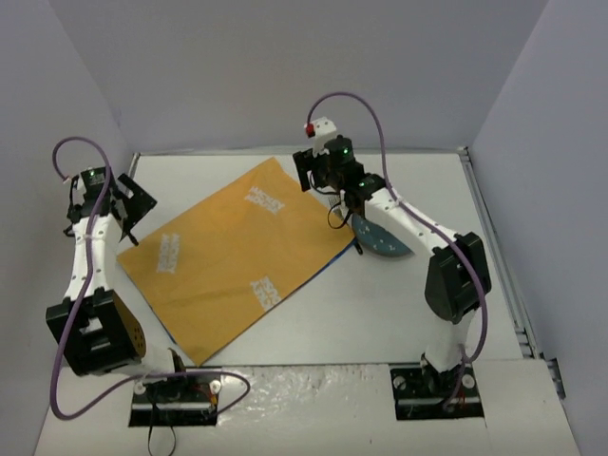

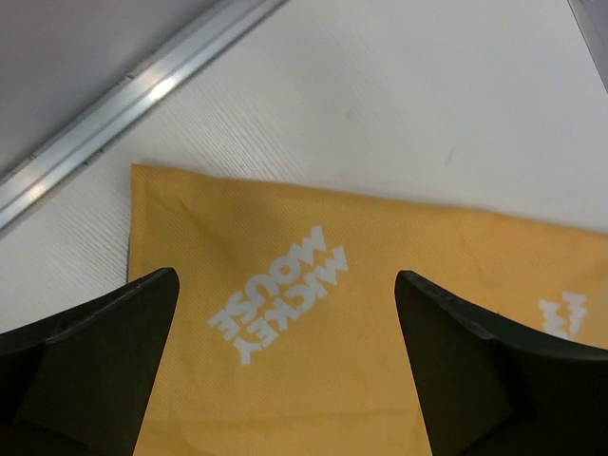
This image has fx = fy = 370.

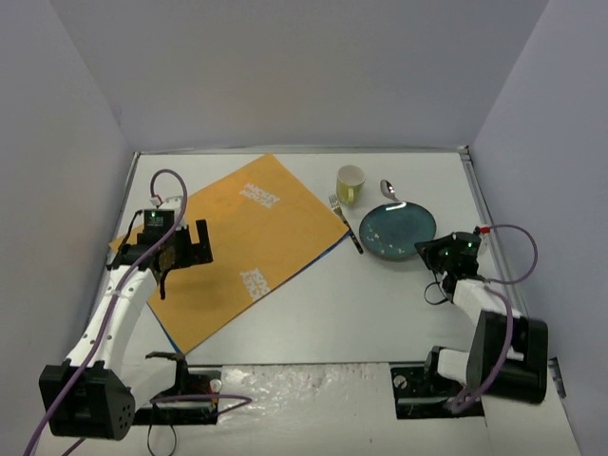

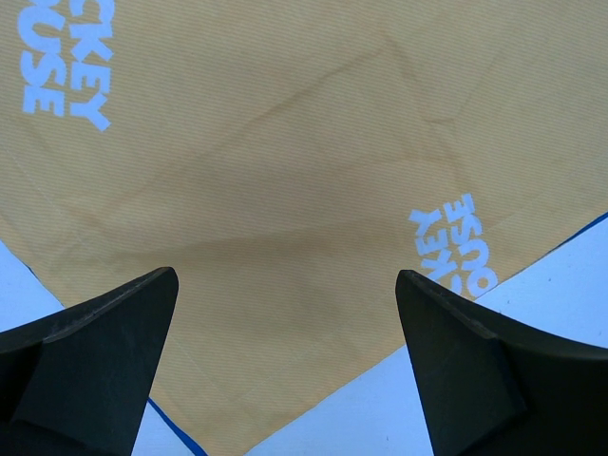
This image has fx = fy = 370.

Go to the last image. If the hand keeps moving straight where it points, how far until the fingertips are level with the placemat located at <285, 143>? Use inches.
5 inches.
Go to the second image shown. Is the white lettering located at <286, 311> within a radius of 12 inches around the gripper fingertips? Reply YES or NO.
YES.
